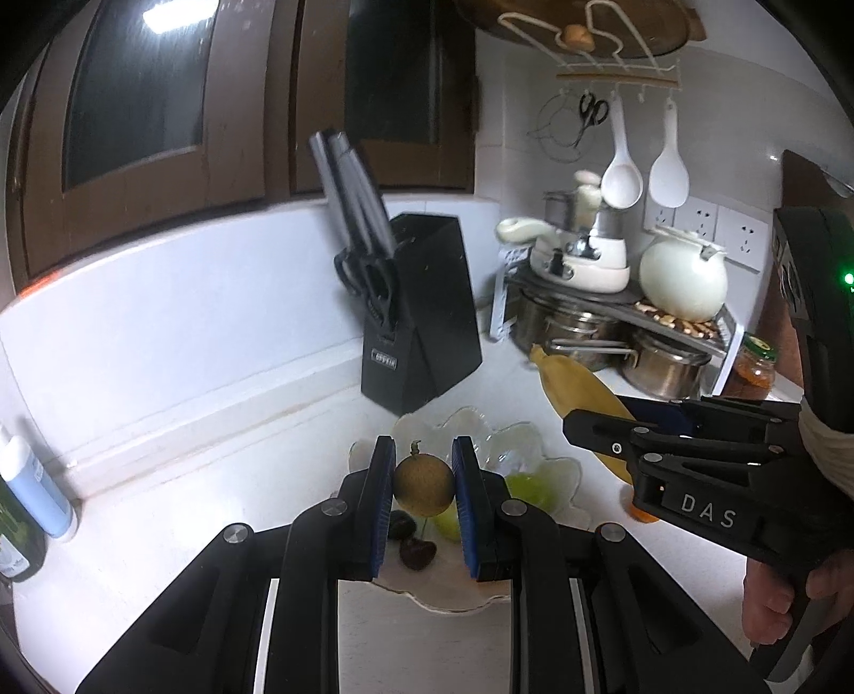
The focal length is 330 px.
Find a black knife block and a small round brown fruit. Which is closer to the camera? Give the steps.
Black knife block: at (434, 350), depth ≈ 39.4 cm
Small round brown fruit: at (422, 480), depth ≈ 10.5 cm
Comparison: 10.5 < 39.4
Closer: small round brown fruit
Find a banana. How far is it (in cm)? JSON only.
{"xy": [570, 386], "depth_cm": 16.7}
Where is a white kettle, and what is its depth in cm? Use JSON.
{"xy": [683, 270], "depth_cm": 34.5}
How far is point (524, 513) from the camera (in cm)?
7.2
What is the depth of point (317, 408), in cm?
41.5
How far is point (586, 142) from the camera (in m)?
0.422
